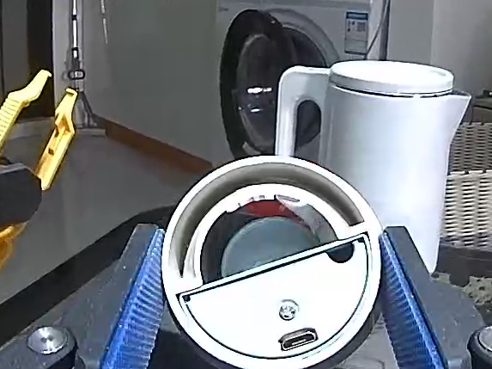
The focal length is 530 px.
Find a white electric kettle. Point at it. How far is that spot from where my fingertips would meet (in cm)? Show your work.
Where the fingertips would meet: at (275, 255), depth ≈ 12.9 cm
White electric kettle: at (391, 116), depth ≈ 50.1 cm
Forward = object depth - fingertip depth = 50.1 - 12.9 = 37.2 cm
Right of the fingertips ≈ 11.6 cm
Down from the fingertips ≈ -3.0 cm
Total distance = √(forward² + right² + down²) = √(37.2² + 11.6² + (-3.0)²) = 39.1 cm
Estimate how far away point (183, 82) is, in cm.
207.0
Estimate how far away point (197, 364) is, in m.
0.328
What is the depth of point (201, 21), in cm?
192.5
